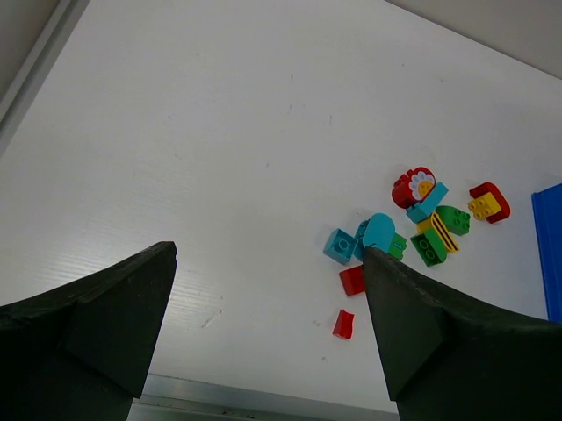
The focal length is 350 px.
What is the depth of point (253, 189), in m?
0.444
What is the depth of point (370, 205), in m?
0.489
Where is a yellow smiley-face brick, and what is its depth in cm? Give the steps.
Pixel: (485, 206)
Endpoints: (473, 212), (495, 201)
Size in the image = sqrt((495 - 473)^2 + (212 - 201)^2) = 25 px
Actual size ≈ 3.5 cm
Distance from the camera = focal length * actual size / size in the image = 350 * 3.5 / 25 = 49.0 cm
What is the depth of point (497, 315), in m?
0.074
